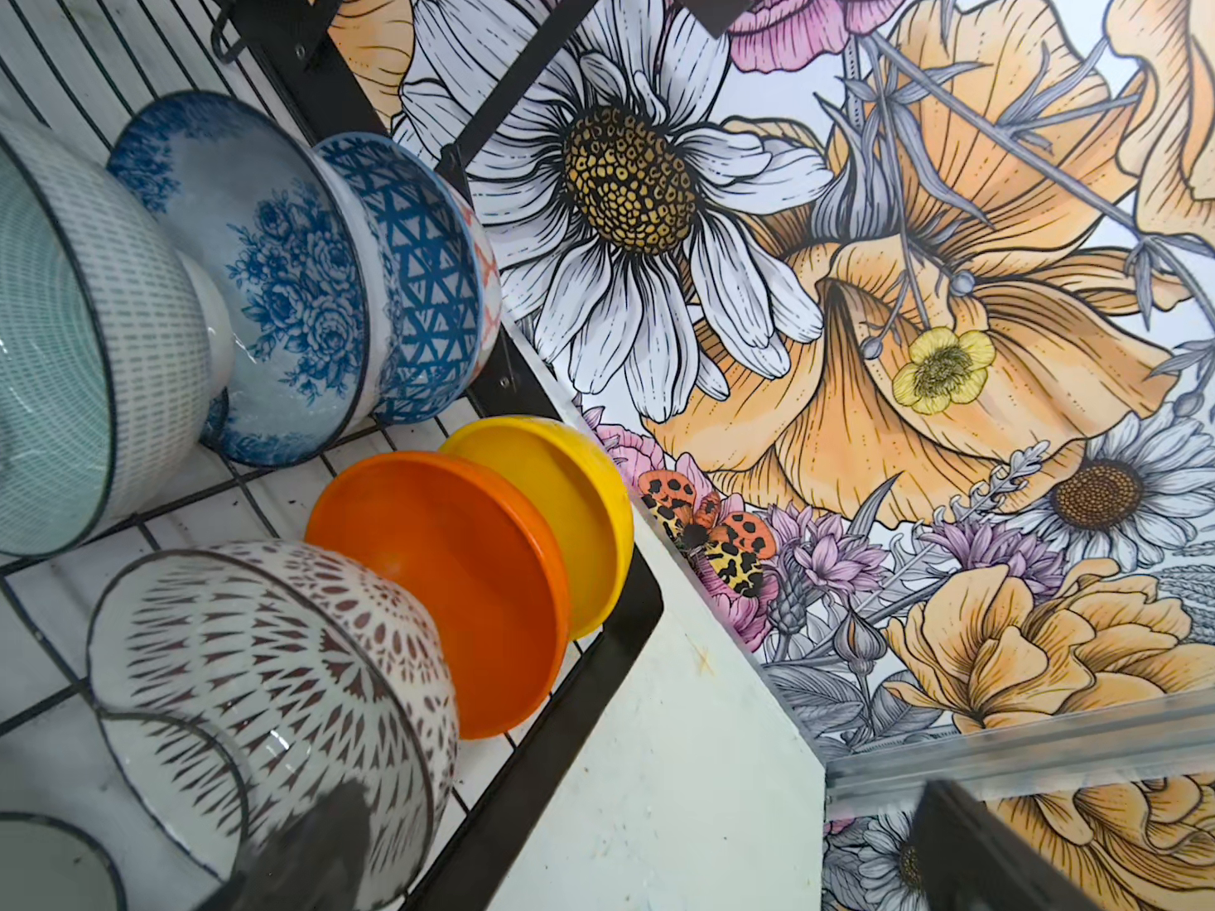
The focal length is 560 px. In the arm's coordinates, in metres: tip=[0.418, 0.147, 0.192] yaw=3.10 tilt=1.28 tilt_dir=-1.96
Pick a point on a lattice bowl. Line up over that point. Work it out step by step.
Lattice bowl: pixel (269, 691)
Going straight down, the gripper lands at: (237, 886)
Error right in the image ≈ -0.014 m, ignoring height (the point only appears right of the landing spot because of the viewpoint)
Error up in the image ≈ 0.057 m
Image right, in the arm's axes = (cos(yaw), sin(yaw)) = (cos(3.10), sin(3.10)) = (-0.999, 0.042)
Image up, in the arm's axes = (-sin(yaw), cos(yaw)) = (-0.042, -0.999)
Move = error right × image right + error up × image up = -0.014 × (-0.999, 0.042) + 0.057 × (-0.042, -0.999) = (0.012, -0.058) m
Target = tip + move = (0.418, 0.147) + (0.012, -0.058) = (0.430, 0.089) m
Length of the move = √(0.012² + (-0.058)²) = 0.059 m
Lined up to begin with (within 0.02 m)? 0.059 ≥ 0.02, so no
